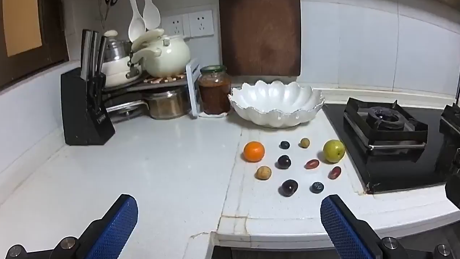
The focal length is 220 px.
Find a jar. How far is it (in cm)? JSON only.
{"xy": [214, 81], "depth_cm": 65.0}
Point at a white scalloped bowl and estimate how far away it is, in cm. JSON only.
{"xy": [266, 101], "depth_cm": 73.9}
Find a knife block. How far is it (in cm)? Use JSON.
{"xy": [87, 124], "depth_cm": 54.5}
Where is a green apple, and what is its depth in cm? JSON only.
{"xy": [334, 150], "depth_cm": 41.5}
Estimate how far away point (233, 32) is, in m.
0.69
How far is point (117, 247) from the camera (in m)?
0.08
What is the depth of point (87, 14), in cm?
63.5
